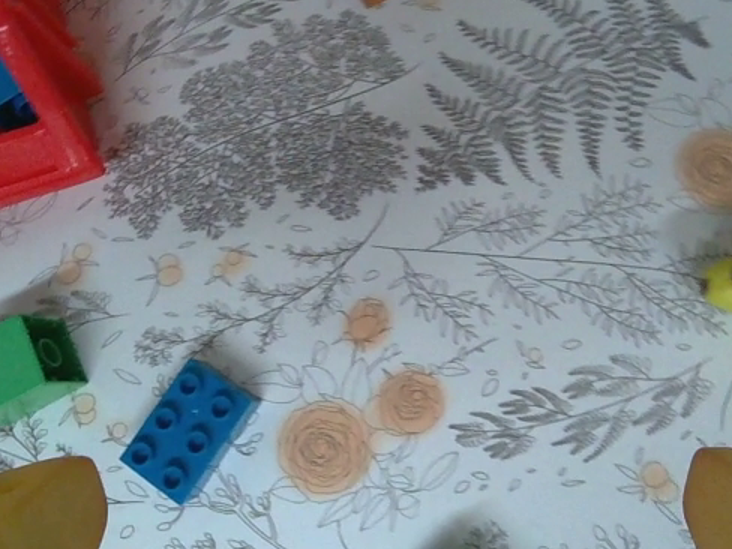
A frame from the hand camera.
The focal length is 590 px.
The camera is separated from the spot at pixel (260, 296) by 265 mm.
The scene depth at the spot at pixel (437, 522) is 240 mm.
The distance from the camera to the spot at pixel (351, 83) is 281 mm.
